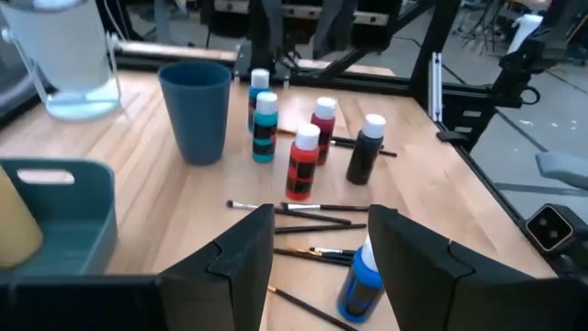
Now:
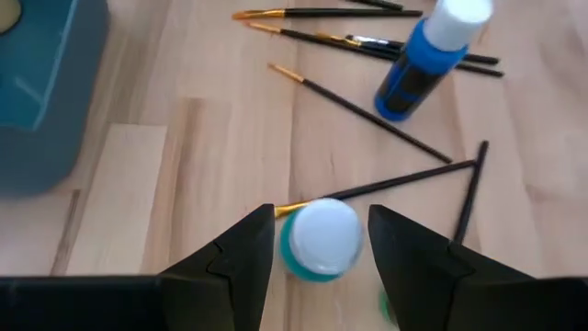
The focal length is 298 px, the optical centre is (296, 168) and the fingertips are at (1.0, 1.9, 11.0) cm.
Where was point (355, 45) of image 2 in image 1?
[317, 255]
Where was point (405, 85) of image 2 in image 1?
[357, 296]
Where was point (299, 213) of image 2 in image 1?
out of view
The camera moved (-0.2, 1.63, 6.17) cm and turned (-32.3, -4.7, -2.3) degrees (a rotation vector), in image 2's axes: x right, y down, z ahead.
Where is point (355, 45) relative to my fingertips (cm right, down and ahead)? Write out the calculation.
Same point in image 1: (317, 255)
Lens distortion: small
Corrected for the turn = (317, 255) rotated by (32.3, 4.7, 2.3) degrees = (342, 84)
Disparity in y = 84 - 45 = 39 px
Pixels from centre = 84 - 168 = -84 px
Depth = (focal length * move down - pixels from centre * move ahead) / disparity = (298 * 1.63 - (-84) * 6.17) / 39 = (485.74 - (-518.28)) / 39 = 1004.02 / 39 = 25.7 cm
Right of the camera = (x - centre x) * depth / focal length = (355 - 296) * 25.7 / 298 = 5.1 cm
Down from the camera = (y - centre y) * depth / focal length = (45 - 168) * 25.7 / 298 = -10.6 cm
From the fingertips = (right, down, depth) - fingertips = (5.1, -10.6, 25.7) - (1.0, 1.9, 11.0) = (4.1, -12.5, 14.7) cm
Between the fingers? no
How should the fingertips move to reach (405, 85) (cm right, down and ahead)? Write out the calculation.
Same point in image 1: (357, 296)
Lens distortion: small
Corrected for the turn = (357, 296) rotated by (32.3, 4.7, 2.3) degrees = (376, 124)
Disparity in y = 124 - 85 = 39 px
Pixels from centre = 124 - 168 = -44 px
Depth = (focal length * move down - pixels from centre * move ahead) / disparity = (298 * 1.63 - (-44) * 6.17) / 39 = (485.74 - (-271.48)) / 39 = 757.22 / 39 = 19.4 cm
Right of the camera = (x - centre x) * depth / focal length = (405 - 296) * 19.4 / 298 = 7.1 cm
Down from the camera = (y - centre y) * depth / focal length = (85 - 168) * 19.4 / 298 = -5.4 cm
From the fingertips = (right, down, depth) - fingertips = (7.1, -5.4, 19.4) - (1.0, 1.9, 11.0) = (6.1, -7.3, 8.4) cm
Between the fingers? no
